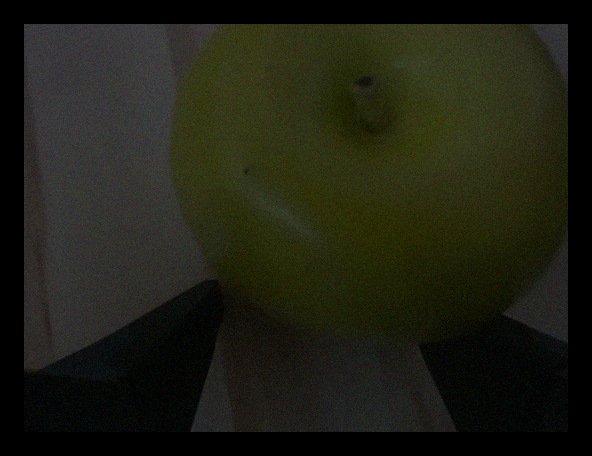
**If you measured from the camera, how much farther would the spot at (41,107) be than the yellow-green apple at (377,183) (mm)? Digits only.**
51

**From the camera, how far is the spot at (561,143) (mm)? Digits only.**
63

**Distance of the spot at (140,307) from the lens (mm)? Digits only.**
111

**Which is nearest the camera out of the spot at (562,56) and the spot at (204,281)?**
spot at (204,281)

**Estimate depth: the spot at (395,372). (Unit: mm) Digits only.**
122

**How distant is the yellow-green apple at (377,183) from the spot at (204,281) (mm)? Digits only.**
61

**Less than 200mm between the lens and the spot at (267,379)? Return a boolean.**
true

